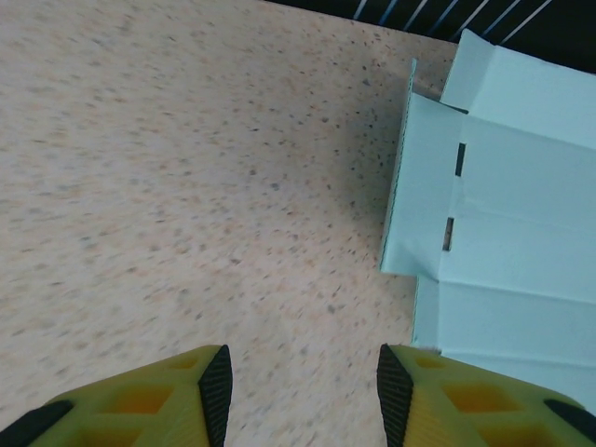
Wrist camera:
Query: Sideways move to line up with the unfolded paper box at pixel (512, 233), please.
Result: Approximately 5.1 inches right.
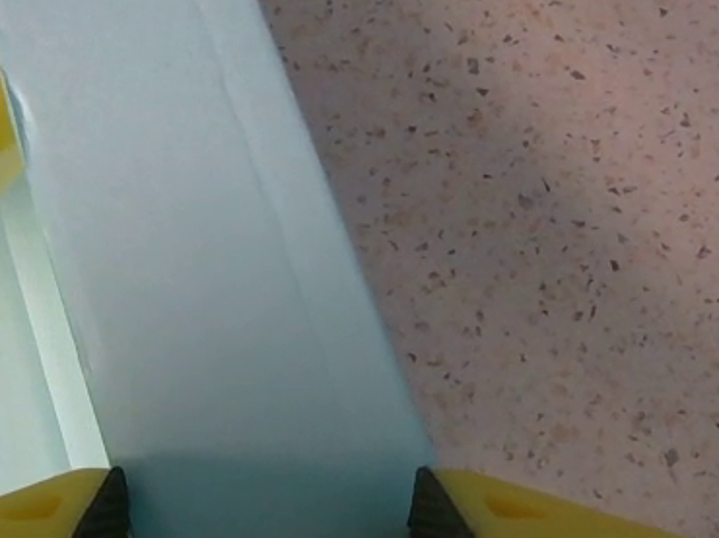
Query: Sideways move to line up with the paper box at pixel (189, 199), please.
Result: Approximately 0.4 inches left.
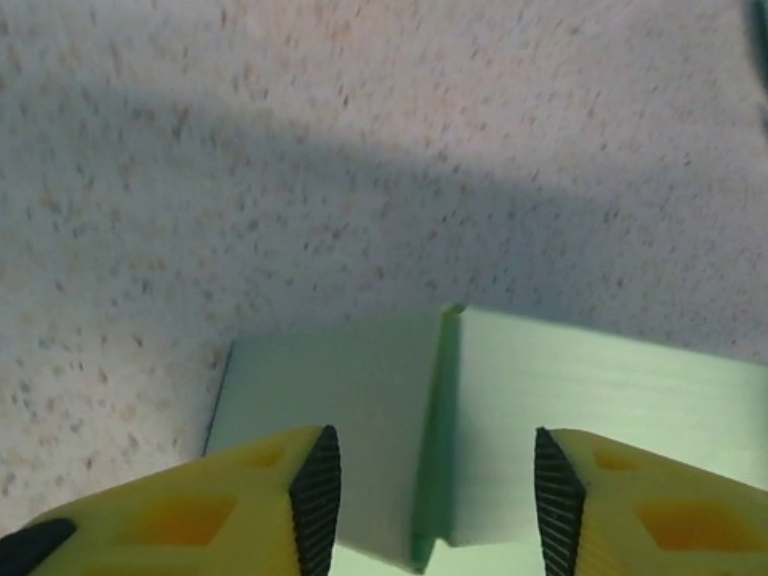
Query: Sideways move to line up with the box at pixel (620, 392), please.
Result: Approximately 1.5 inches right.
